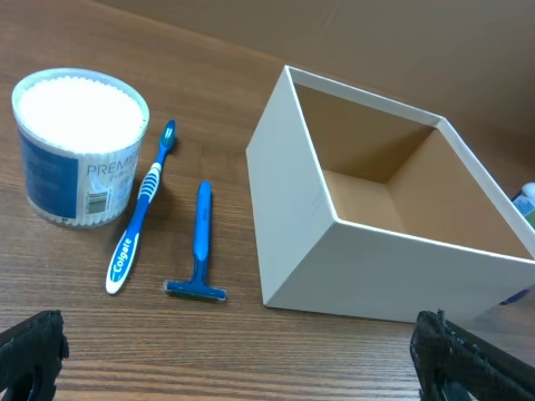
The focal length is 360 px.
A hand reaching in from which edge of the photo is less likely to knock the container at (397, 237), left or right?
Left
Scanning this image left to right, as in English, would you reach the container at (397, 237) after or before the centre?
After
